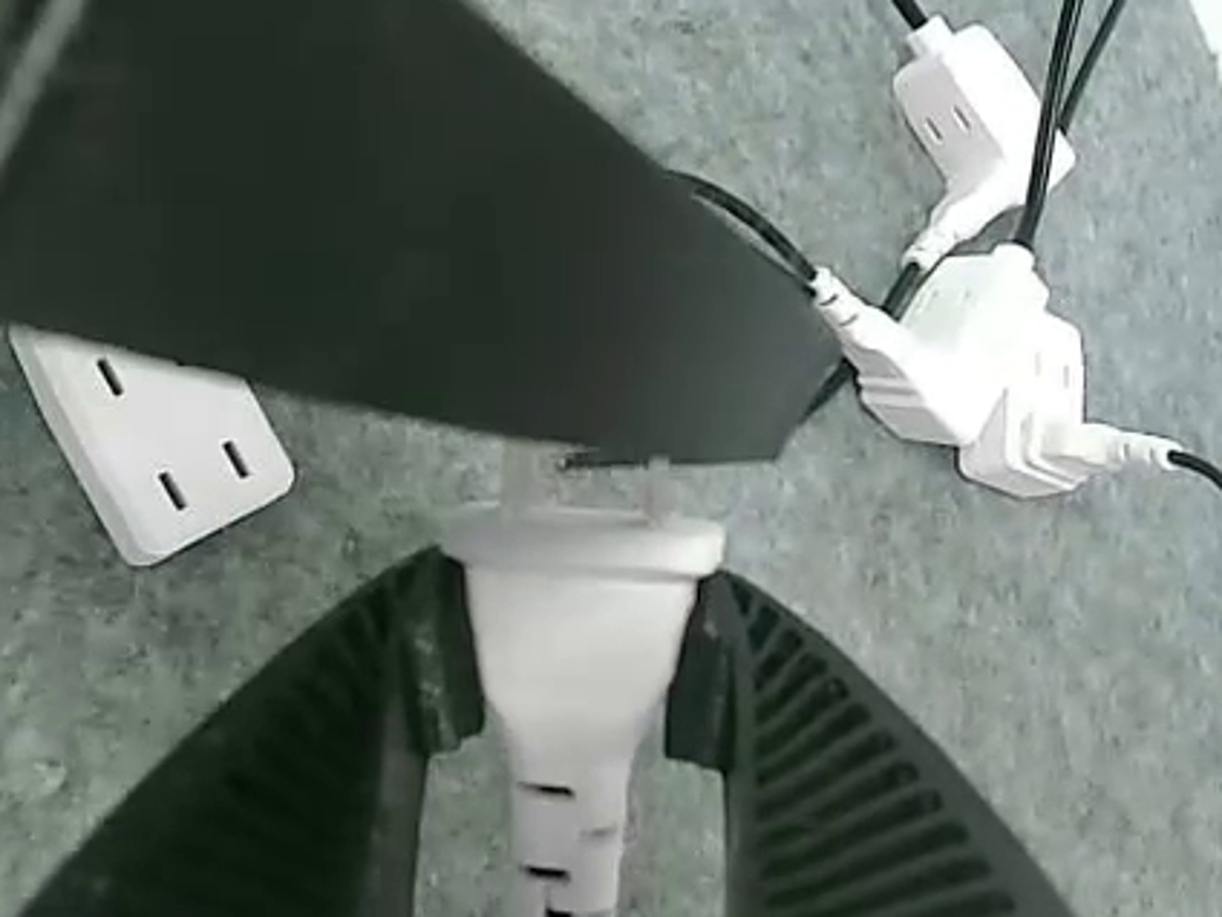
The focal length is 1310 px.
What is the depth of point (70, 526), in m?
0.241
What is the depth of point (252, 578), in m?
0.255
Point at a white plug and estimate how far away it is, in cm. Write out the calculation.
Location: (969, 102)
Edges: (962, 31), (976, 235)
Apparent size = √((976 - 962)² + (235 - 31)²) = 204 px
Physical size ≈ 5.8 cm
Depth = focal length × physical size / apparent size = 1310 × 5.8 / 204 = 37.2 cm
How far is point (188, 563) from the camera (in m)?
0.250
